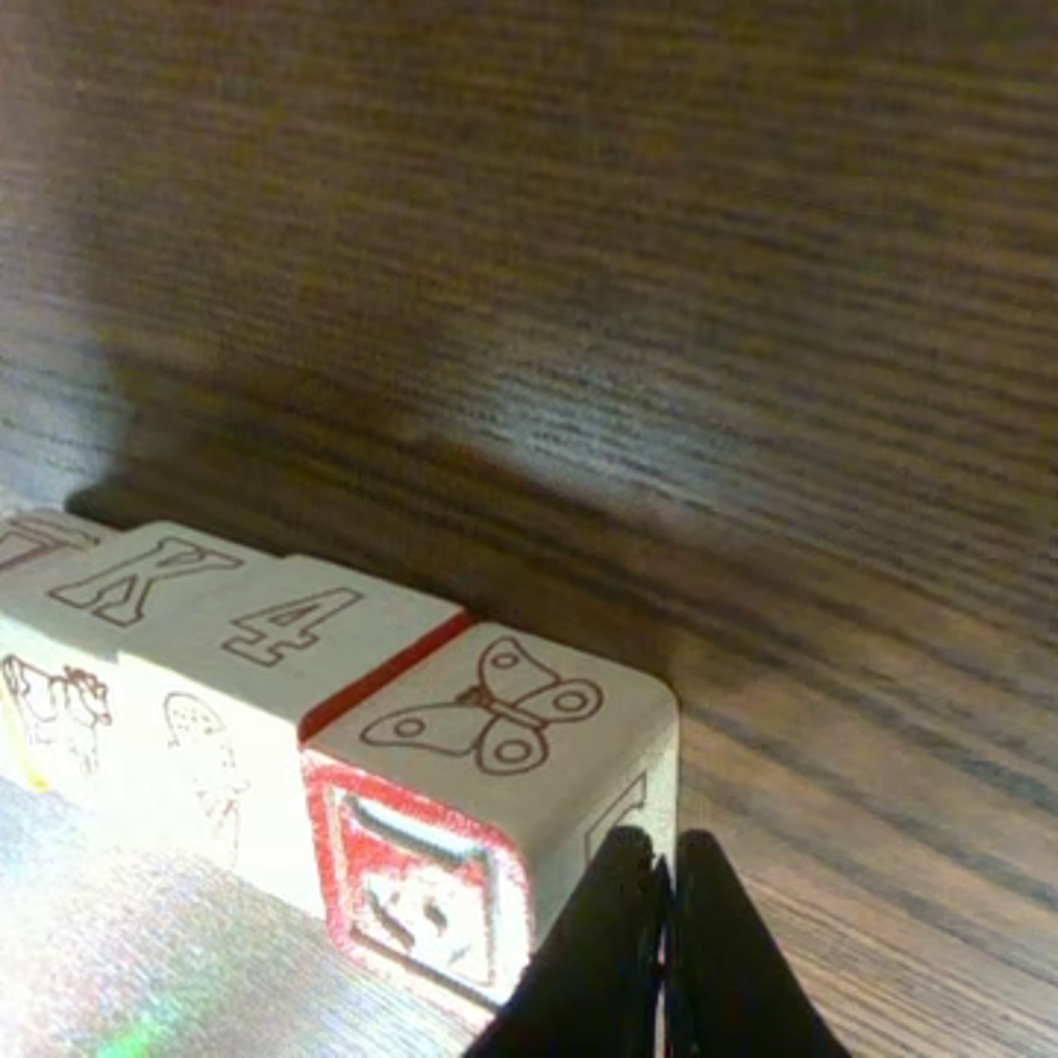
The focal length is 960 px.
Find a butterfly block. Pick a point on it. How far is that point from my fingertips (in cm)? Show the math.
Where the fingertips would meet: pixel (653, 876), depth ≈ 9.5 cm
Butterfly block: pixel (504, 753), depth ≈ 9.8 cm
Ahead = object depth - fingertip depth = 9.8 - 9.5 = 0.3 cm
Right of the fingertips ≈ -1.5 cm
Down from the fingertips ≈ -1.1 cm
Straight-line distance = √(ahead² + right² + down²) = √(0.3² + (-1.5)² + (-1.1)²) = 1.9 cm
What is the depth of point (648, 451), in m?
0.102
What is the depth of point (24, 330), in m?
0.151
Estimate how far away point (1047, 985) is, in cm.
10.1
